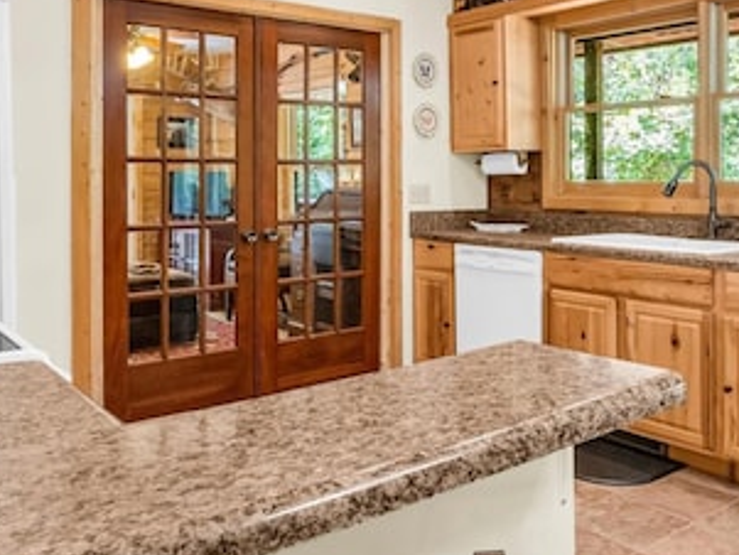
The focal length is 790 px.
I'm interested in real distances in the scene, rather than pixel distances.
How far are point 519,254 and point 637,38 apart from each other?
1.35 meters

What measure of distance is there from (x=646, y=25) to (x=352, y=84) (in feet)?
5.28

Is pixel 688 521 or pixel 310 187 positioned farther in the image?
pixel 310 187

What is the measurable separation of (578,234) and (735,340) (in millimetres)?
1403

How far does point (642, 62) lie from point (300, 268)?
211cm

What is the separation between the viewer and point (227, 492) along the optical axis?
613mm

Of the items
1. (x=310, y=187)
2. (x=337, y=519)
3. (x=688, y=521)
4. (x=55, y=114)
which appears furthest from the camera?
(x=310, y=187)

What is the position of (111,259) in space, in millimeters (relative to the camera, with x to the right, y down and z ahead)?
(-1137, -97, 3635)

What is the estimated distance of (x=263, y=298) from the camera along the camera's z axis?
4093 millimetres

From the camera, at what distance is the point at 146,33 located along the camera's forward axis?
3.66m

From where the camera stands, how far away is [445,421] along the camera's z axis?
0.75m

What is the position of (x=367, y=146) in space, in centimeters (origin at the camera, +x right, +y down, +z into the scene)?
(0, -74, 435)

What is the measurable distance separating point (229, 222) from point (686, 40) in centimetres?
245

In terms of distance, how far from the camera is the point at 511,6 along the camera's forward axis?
4130 millimetres

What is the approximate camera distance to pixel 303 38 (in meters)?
4.09

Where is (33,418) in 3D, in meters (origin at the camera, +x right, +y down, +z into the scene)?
(-0.43, 0.18, 1.07)

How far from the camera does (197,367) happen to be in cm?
394

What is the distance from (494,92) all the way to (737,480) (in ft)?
7.60

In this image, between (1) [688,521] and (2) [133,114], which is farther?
(2) [133,114]

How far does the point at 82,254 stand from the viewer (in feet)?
11.5

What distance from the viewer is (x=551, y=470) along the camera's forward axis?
0.98 metres

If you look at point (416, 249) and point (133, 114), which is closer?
point (133, 114)

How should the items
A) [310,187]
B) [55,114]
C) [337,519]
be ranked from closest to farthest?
[337,519]
[55,114]
[310,187]
